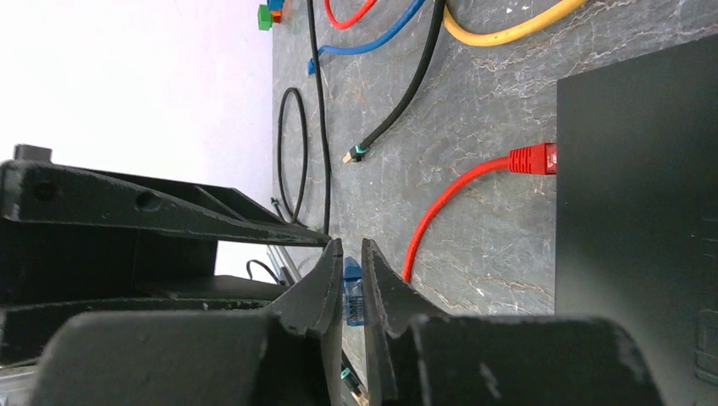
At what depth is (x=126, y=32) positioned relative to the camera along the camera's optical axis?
70.8 centimetres

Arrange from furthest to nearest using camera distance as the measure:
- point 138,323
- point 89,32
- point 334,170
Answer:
point 89,32 → point 334,170 → point 138,323

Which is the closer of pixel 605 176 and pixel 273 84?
pixel 605 176

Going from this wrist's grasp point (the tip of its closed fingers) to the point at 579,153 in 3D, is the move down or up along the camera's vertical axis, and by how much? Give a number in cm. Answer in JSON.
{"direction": "up", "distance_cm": 3.5}

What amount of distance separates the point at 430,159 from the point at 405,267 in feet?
0.29

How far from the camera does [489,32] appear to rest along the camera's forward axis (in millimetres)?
199

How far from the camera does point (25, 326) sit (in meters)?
0.13

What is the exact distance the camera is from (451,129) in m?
0.23

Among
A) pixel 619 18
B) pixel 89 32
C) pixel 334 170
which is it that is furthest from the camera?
pixel 89 32

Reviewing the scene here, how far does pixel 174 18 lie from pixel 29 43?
25.2cm

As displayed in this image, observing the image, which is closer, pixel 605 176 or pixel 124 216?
pixel 605 176

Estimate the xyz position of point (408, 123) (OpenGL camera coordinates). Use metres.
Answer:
(0.039, 0.062, -0.280)

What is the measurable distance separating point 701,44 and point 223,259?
92.4 centimetres

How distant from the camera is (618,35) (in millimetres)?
138

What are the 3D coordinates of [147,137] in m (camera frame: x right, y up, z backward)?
(-0.441, 0.141, -0.765)

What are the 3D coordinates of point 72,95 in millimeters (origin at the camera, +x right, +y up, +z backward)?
(-550, 211, -698)

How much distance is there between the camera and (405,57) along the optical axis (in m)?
0.28

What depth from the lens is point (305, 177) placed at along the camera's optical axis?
0.55 m

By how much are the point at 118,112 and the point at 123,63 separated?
0.10 metres

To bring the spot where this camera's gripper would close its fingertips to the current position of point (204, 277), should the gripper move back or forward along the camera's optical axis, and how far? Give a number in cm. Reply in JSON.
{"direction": "forward", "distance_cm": 5.0}

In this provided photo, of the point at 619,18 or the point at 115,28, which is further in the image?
the point at 115,28

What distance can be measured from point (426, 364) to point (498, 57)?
0.20 m

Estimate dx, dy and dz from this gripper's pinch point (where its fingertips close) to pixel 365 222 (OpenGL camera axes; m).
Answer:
(0.009, 0.000, -0.214)

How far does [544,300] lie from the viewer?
175mm

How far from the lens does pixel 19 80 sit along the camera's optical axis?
0.66m

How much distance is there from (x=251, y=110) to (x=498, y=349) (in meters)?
0.86

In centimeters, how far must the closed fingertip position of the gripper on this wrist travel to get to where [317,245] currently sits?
2.8
